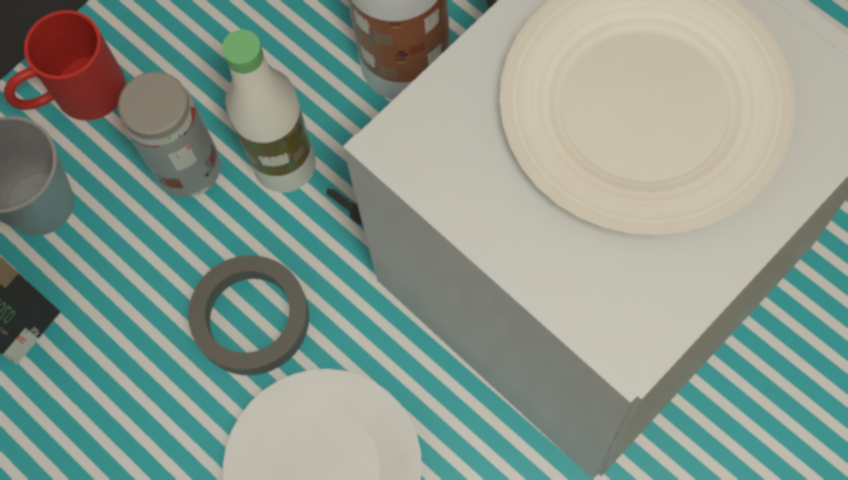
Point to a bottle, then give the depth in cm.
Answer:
[266,116], 106.7 cm

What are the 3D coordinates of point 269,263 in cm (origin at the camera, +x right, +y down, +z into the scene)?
(-14.0, 2.1, 116.0)

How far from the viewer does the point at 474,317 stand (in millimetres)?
981

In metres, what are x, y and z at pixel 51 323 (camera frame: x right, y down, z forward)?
(-0.341, 0.076, 1.174)

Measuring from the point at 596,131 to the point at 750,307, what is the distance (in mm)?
280

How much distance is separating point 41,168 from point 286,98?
0.944 ft

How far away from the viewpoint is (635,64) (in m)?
0.898

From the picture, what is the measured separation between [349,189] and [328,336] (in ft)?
0.472

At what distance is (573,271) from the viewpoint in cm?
85.3

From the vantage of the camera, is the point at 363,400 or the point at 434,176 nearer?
the point at 434,176

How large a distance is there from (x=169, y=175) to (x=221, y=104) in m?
0.119

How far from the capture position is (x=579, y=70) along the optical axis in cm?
89.9

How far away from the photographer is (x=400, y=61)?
1158 millimetres

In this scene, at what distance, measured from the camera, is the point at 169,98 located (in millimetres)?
1085

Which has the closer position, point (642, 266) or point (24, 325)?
point (642, 266)

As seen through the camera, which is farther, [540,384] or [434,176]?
[540,384]

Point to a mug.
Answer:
(65,55)

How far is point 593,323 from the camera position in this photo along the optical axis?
33.09 inches

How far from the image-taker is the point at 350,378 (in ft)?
3.694
